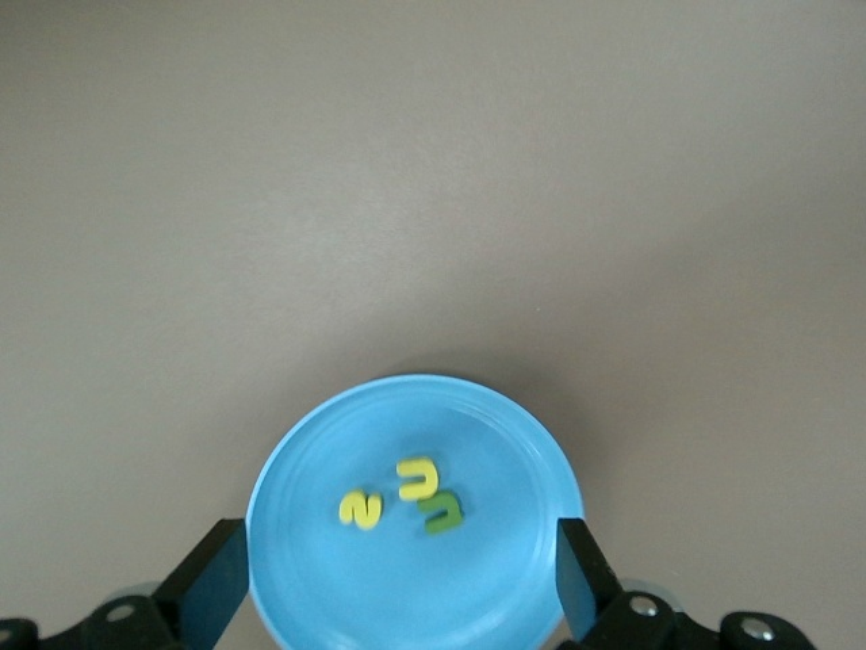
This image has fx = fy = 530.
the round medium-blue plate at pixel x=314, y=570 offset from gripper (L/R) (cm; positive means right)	-6.4
